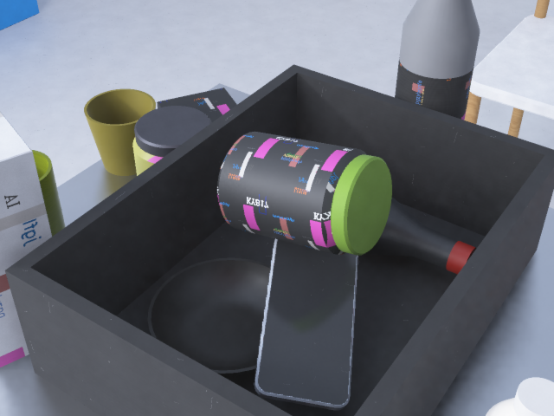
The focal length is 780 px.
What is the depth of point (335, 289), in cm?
67.8
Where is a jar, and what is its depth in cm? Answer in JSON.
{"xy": [305, 192], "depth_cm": 62.1}
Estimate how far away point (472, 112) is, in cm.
168.1
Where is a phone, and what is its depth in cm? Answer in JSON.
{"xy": [308, 328], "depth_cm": 65.1}
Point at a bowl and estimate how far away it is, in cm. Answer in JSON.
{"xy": [214, 313], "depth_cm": 71.6}
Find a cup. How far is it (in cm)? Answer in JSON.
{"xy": [119, 135], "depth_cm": 84.8}
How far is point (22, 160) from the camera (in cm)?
57.9
